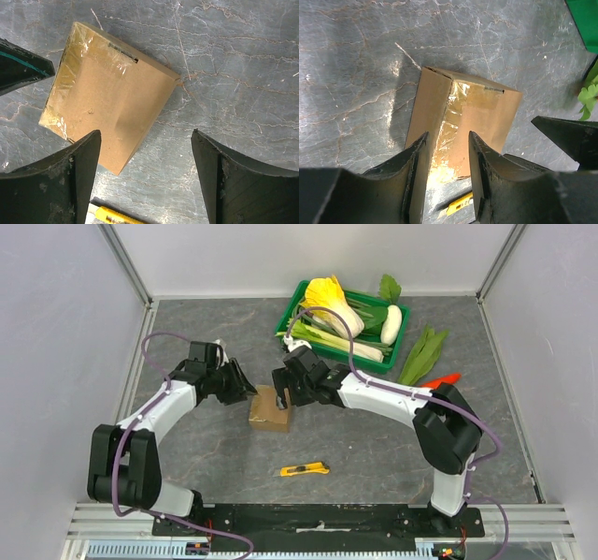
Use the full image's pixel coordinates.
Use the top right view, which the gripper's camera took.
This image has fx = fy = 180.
**Camera-to-express box at [473, 116] range (metres)? Round it. Answer in a sentence.**
The camera sees the express box at [473, 116] at a depth of 0.18 metres.

**Camera-to-spot at [427, 77] range (metres)? Round it. Answer in a sentence.**
The camera sees the spot at [427, 77] at a depth of 0.18 metres.

**Camera-to-spot at [453, 185] range (metres)? Round it. Answer in a sentence.**
The camera sees the spot at [453, 185] at a depth of 0.30 metres.

**Camera-to-spot at [376, 198] range (metres)? Round it. Answer in a sentence.**
The camera sees the spot at [376, 198] at a depth of 0.05 metres.

**Camera-to-spot at [418, 16] range (metres)? Round it. Answer in a sentence.**
The camera sees the spot at [418, 16] at a depth of 0.17 metres.

**Camera-to-spot at [402, 59] range (metres)? Round it. Answer in a sentence.**
The camera sees the spot at [402, 59] at a depth of 0.18 metres.

